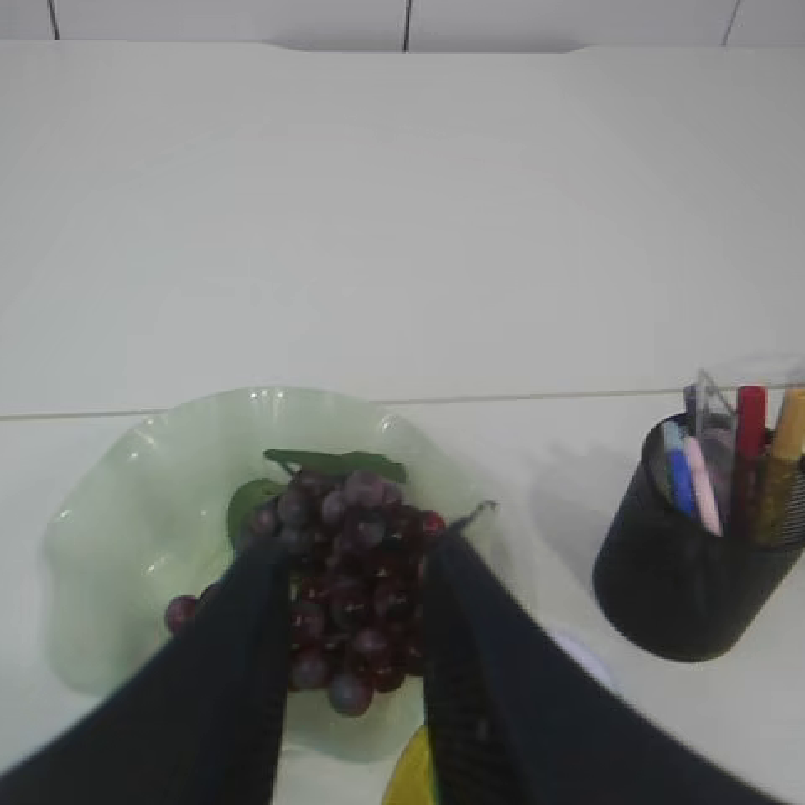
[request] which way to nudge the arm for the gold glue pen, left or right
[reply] Right.
